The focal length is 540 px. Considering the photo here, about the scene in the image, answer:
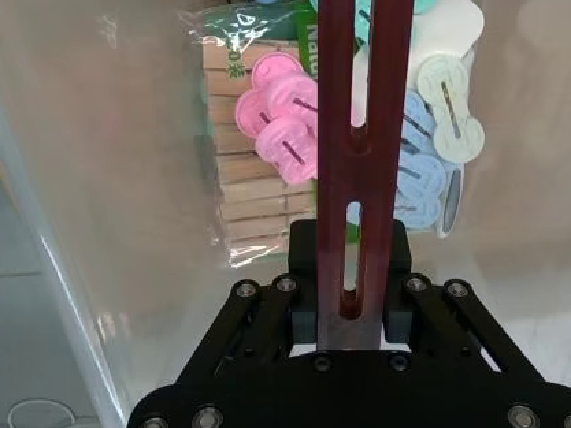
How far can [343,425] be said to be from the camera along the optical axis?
11.1cm

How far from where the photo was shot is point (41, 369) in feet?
3.783

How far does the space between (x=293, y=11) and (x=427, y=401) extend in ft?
0.572

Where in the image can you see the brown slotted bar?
(369, 59)

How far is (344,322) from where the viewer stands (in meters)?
0.158

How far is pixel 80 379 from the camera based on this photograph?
1.179 m

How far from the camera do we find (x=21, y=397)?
1200 mm

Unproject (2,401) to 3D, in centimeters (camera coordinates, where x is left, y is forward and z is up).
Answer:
(60.9, 120.2, -40.3)

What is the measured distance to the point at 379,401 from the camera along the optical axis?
0.115 m

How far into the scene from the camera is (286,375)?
0.123 m

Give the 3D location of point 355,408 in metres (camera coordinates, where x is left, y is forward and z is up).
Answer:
(-0.015, 0.114, -0.041)

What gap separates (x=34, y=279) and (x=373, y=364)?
3.327ft

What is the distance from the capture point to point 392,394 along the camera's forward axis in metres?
0.116
